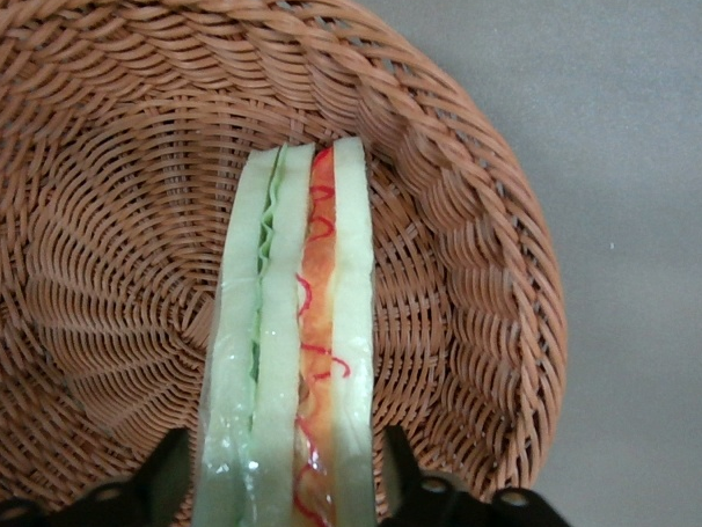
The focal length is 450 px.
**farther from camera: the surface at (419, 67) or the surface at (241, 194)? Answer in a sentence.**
I'd go with the surface at (241, 194).

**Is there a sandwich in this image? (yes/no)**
Yes

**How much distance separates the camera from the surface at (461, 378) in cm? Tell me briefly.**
19.1 centimetres or so.

